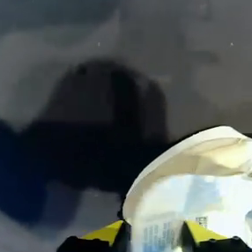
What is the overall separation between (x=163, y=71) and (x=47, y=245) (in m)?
0.25

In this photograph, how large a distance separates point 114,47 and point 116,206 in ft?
0.54

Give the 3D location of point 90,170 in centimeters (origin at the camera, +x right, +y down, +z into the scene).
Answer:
(-3.7, 4.4, 18.4)

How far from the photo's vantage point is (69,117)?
0.18 metres

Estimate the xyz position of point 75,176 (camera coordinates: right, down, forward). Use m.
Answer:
(-0.054, 0.051, 0.184)

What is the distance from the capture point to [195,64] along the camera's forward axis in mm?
179

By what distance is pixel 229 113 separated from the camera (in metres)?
0.19

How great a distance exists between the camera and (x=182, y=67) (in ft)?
0.59

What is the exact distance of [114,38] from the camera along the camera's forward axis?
0.17 meters

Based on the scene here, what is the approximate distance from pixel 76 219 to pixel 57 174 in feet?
0.18

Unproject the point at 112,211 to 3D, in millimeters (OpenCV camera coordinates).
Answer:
(-17, 93, 189)

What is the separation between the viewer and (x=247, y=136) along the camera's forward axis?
18.9cm

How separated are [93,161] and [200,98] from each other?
0.418ft

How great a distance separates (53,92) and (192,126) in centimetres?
14.6

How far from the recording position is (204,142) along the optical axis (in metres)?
0.17

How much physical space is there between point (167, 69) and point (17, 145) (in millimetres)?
175

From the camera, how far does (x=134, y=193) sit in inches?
5.75

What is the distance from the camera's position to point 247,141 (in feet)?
0.49
